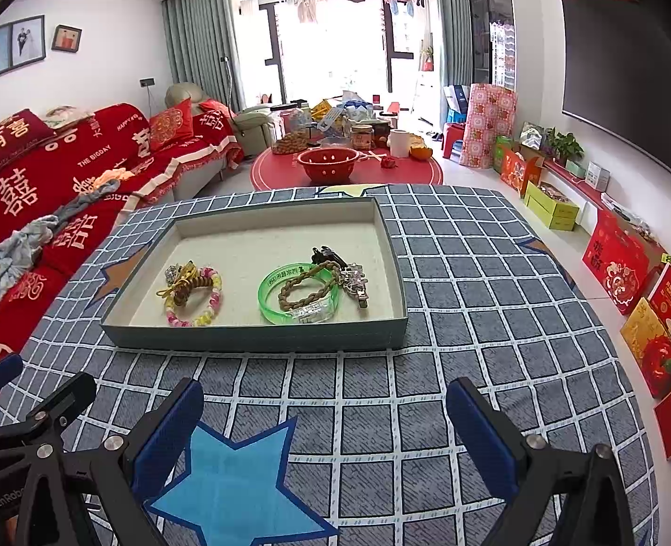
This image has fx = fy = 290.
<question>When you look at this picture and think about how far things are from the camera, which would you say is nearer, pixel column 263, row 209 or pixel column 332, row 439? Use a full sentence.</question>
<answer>Measured from the camera, the closer of pixel column 263, row 209 and pixel column 332, row 439 is pixel column 332, row 439.</answer>
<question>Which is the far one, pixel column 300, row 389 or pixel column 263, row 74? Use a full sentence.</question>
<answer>Between pixel column 300, row 389 and pixel column 263, row 74, the object deeper in the scene is pixel column 263, row 74.</answer>
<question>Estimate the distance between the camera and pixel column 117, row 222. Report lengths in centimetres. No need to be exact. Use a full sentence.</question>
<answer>The distance from the camera to pixel column 117, row 222 is 91 cm.</answer>
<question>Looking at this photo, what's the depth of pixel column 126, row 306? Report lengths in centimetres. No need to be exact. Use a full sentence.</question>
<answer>By my estimate, pixel column 126, row 306 is 26 cm from the camera.</answer>
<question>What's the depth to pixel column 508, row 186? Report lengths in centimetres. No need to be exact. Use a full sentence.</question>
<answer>The camera sees pixel column 508, row 186 at a depth of 191 cm.</answer>
